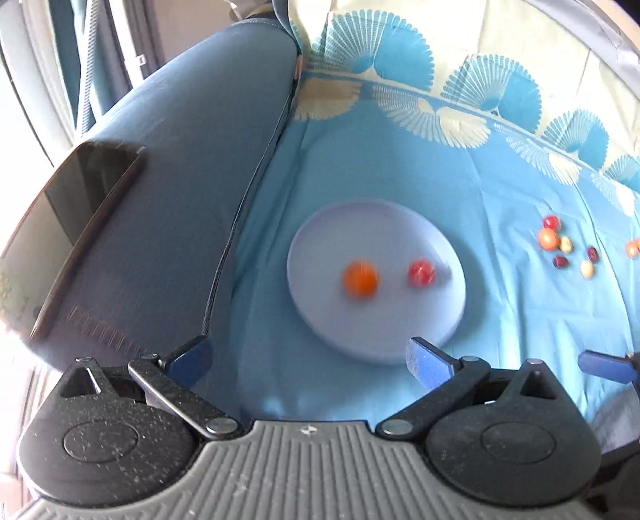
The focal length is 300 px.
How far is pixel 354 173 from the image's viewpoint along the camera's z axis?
1.397 ft

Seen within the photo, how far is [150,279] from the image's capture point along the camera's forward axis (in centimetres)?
18.5

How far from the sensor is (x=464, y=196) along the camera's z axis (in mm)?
421

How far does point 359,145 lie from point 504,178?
0.28m

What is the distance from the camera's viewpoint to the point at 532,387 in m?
0.07

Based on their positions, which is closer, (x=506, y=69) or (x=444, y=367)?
(x=444, y=367)

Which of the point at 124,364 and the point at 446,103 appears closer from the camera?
the point at 124,364

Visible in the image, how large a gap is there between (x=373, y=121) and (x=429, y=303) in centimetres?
37.3

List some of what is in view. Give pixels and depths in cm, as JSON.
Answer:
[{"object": "pale lilac plate", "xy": [320, 312], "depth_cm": 29.4}, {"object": "grey-blue upholstered armrest", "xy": [180, 180], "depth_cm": 22.2}, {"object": "light blue bedsheet", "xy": [500, 312], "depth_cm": 31.5}, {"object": "dark-screened phone", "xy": [76, 224], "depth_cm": 15.2}]

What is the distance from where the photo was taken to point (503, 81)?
46.7 cm

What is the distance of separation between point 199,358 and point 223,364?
13.2 centimetres

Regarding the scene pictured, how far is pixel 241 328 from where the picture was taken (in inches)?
11.07

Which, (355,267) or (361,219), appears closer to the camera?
(355,267)

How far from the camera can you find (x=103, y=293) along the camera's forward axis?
0.15 meters

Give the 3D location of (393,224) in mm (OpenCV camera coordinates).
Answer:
(102, -54, 360)

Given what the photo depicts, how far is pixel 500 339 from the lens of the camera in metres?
0.30

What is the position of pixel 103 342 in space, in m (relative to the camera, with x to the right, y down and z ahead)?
(-0.127, 0.046, 0.144)

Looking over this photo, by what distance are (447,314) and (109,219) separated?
323 mm
